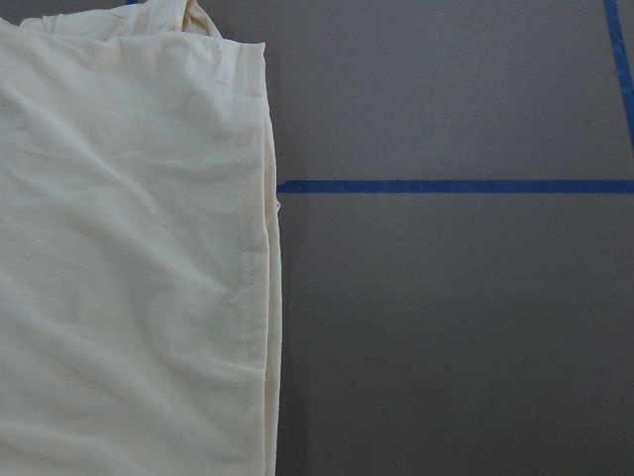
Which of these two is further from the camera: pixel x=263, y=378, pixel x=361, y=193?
pixel x=361, y=193

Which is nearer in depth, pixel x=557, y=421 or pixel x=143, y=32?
pixel x=557, y=421

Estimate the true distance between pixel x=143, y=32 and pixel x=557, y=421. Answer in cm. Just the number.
41.2

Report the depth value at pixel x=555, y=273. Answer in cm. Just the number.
30.5

